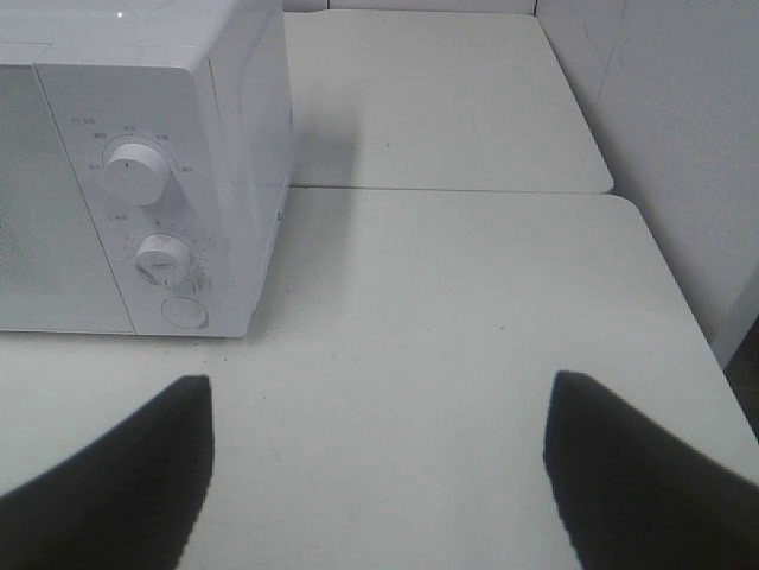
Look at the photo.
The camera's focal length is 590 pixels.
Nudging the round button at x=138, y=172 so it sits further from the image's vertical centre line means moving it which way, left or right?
left
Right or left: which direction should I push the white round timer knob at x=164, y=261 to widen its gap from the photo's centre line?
left
